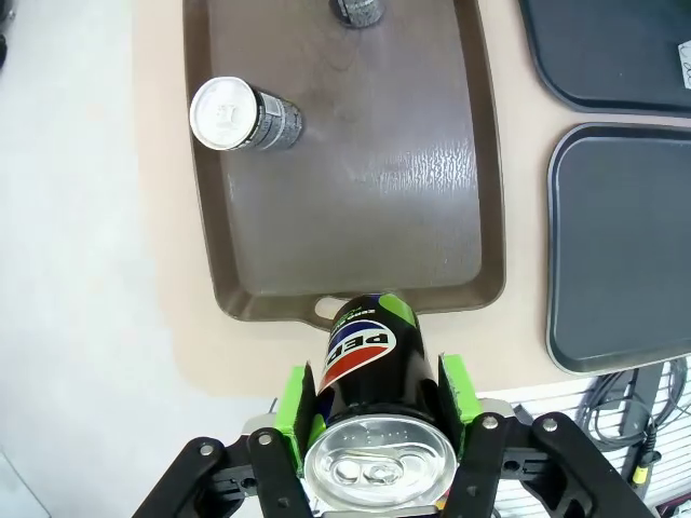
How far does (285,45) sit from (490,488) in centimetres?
38.3

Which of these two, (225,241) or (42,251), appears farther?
(42,251)

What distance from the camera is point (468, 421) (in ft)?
0.331

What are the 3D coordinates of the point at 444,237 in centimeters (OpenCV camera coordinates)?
(9.4, -2.5, 36.3)

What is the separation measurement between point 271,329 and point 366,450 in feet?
1.065

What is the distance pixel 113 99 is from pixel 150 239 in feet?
0.675

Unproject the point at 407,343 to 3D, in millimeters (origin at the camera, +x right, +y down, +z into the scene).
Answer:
(24, 31, 150)

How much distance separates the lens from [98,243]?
1.622 ft

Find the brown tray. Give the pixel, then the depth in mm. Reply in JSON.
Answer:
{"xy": [356, 216], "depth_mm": 370}

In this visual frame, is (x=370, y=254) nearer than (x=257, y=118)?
No

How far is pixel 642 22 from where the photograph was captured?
10.62 inches

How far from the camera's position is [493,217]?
0.346m

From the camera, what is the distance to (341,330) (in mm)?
169

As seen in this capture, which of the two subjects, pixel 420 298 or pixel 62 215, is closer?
pixel 420 298

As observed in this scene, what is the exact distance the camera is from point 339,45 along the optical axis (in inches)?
13.03

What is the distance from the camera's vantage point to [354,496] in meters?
0.104

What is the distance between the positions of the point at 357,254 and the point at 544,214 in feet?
0.618

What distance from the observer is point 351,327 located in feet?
0.543
